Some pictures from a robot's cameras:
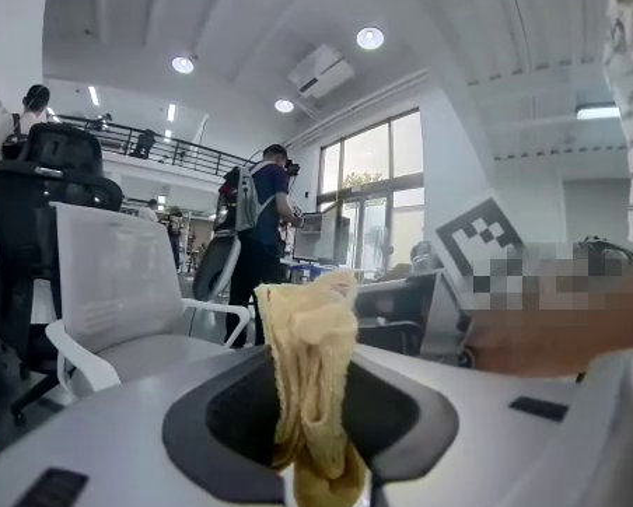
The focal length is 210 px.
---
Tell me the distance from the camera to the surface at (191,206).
Approximately 17.6ft
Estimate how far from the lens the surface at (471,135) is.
Approximately 6.6ft
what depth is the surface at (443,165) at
Approximately 11.3ft
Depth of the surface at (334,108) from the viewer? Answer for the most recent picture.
Approximately 16.8ft
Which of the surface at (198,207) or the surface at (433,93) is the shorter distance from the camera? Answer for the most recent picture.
The surface at (433,93)
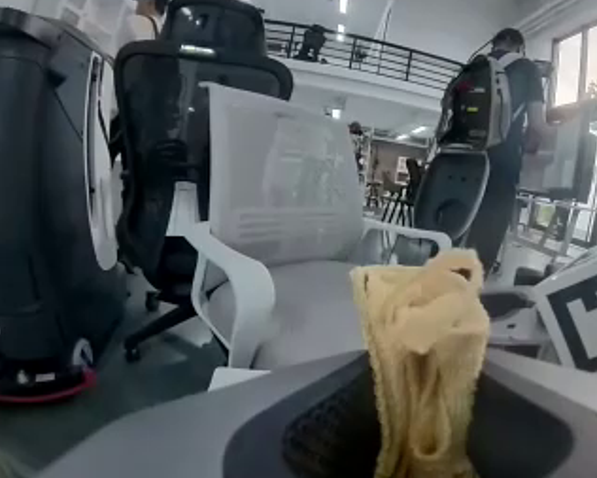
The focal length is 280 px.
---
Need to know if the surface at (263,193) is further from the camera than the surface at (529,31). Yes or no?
No
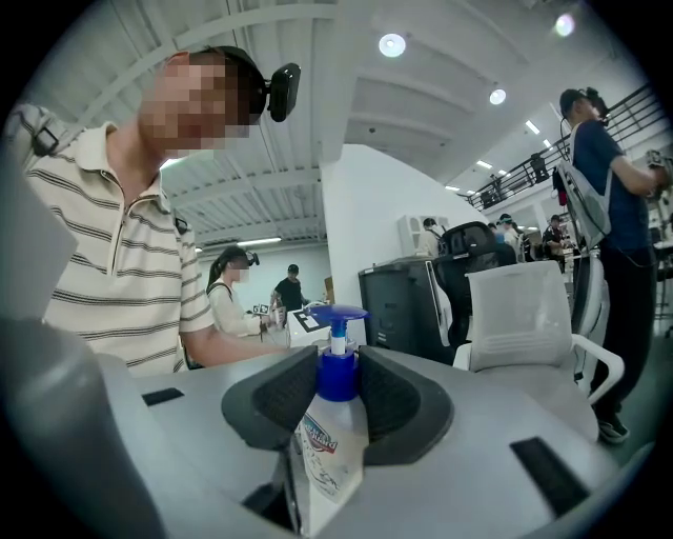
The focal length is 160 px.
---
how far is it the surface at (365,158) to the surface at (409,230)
Approximately 5.5ft
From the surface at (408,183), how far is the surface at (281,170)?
Approximately 7.7ft
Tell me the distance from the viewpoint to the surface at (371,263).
Approximately 8.0ft
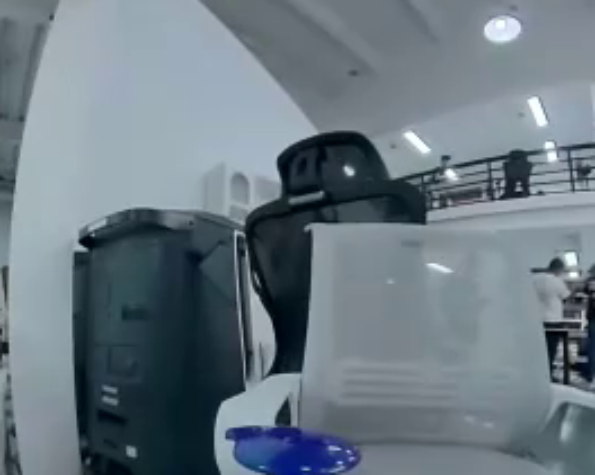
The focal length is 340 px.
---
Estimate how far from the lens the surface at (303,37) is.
Approximately 19.2ft
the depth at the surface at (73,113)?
Approximately 4.3ft
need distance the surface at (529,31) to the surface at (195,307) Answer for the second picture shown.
Approximately 22.8ft
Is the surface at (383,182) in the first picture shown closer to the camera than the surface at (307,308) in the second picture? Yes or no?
No
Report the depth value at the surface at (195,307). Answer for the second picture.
Approximately 2.2ft
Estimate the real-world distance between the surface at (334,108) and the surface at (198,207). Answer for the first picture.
Approximately 15.7ft
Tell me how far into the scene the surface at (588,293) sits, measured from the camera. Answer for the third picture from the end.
Approximately 0.3ft
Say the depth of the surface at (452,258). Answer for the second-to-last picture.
Approximately 2.6ft
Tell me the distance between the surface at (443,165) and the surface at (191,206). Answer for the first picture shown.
Approximately 20.5ft
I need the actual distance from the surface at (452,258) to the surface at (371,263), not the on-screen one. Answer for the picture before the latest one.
Approximately 5.5ft
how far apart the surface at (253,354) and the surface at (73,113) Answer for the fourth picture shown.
Approximately 4.1ft
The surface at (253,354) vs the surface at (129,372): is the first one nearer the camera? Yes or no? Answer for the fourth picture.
No
